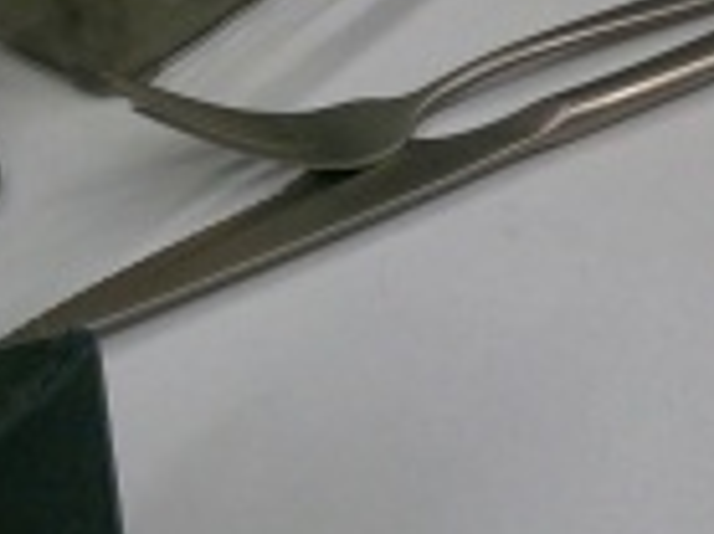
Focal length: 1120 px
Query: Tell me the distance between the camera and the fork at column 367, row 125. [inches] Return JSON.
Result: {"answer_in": 9.5}
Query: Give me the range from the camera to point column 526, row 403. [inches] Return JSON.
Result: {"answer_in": 7.7}
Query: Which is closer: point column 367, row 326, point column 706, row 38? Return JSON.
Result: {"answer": "point column 367, row 326"}
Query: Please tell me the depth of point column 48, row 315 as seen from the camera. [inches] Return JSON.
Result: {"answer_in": 8.3}
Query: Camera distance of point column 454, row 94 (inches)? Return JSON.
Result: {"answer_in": 9.9}
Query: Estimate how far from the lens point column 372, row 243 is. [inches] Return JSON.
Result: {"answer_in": 8.8}
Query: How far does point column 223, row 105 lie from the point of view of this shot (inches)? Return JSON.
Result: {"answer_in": 9.3}
